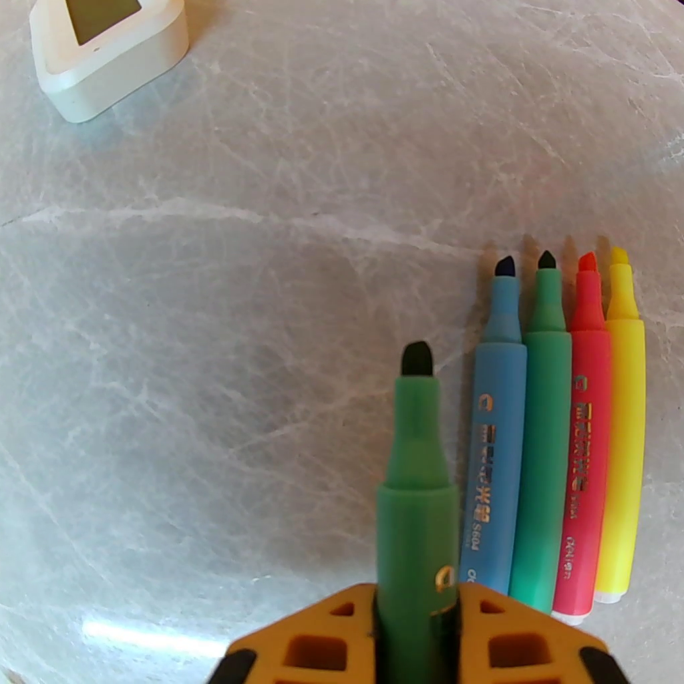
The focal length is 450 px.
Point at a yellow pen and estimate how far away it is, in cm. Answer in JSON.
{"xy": [625, 328], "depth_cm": 12.9}
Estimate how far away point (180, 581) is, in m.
0.11
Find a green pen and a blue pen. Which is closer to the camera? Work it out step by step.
Green pen: at (417, 497), depth ≈ 7.2 cm
Blue pen: at (500, 353), depth ≈ 11.9 cm
Compare the depths: 7.2 < 11.9
Closer to the camera: green pen
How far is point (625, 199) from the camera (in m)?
0.15
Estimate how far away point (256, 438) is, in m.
0.12
